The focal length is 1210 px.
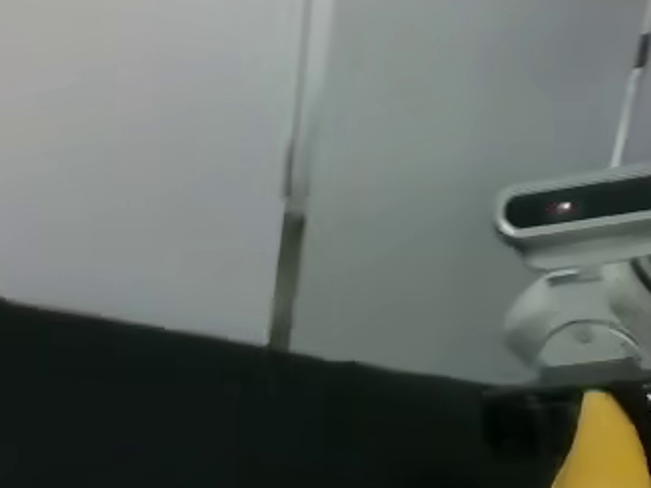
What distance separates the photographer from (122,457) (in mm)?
777

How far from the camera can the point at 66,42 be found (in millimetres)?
888

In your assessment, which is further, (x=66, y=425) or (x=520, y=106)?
(x=520, y=106)

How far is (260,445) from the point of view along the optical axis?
2.664 feet

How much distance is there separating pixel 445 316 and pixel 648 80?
0.281 meters

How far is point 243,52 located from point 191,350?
230 mm

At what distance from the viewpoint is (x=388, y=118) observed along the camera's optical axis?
3.437 feet

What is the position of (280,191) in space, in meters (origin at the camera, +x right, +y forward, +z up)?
(-0.035, 0.942, 0.041)

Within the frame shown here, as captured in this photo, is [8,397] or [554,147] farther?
[554,147]

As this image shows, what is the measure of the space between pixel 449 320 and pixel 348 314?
9.7 cm

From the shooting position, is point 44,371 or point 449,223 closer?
point 44,371

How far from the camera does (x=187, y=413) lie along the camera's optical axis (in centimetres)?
84.0

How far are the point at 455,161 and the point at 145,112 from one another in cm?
29.8

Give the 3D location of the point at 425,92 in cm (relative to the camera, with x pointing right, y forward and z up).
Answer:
(8.6, 104.8, 13.1)

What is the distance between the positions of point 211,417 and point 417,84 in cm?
36.7

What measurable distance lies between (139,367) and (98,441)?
11.1 centimetres

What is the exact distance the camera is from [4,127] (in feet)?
2.973

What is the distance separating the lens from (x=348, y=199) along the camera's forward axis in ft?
3.480

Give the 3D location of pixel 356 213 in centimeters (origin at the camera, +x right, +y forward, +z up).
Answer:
(2.7, 106.6, 2.7)

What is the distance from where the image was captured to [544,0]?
3.425 feet

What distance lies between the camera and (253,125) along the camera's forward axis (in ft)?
3.020
